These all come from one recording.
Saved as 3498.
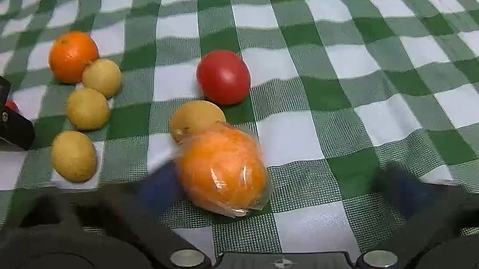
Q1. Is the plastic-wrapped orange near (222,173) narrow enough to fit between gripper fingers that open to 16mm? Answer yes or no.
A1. no

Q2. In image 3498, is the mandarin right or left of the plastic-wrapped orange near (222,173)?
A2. left

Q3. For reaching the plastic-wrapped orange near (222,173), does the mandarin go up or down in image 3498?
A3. down

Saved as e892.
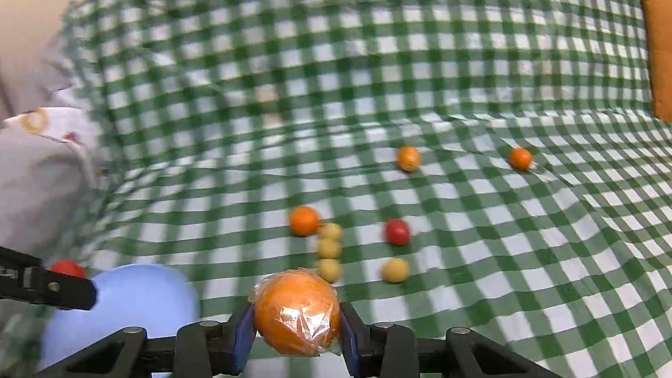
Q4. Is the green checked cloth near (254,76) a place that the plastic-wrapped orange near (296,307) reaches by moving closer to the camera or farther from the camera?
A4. farther

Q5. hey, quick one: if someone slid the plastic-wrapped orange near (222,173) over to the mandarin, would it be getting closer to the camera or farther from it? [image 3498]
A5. farther

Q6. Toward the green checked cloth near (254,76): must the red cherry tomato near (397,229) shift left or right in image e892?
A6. left

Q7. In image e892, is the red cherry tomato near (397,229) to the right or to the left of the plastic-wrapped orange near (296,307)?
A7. right

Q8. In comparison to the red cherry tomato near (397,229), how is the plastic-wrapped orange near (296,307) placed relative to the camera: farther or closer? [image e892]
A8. closer

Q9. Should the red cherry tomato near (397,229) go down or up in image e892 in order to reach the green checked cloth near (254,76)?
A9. up

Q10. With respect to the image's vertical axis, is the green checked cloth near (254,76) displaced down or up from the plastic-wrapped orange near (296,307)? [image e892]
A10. up

